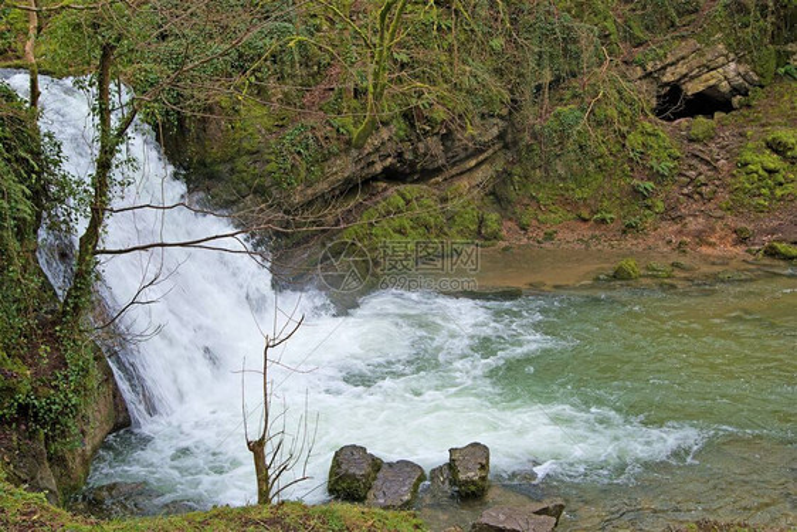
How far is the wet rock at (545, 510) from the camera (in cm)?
555.9
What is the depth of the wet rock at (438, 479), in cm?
626.2
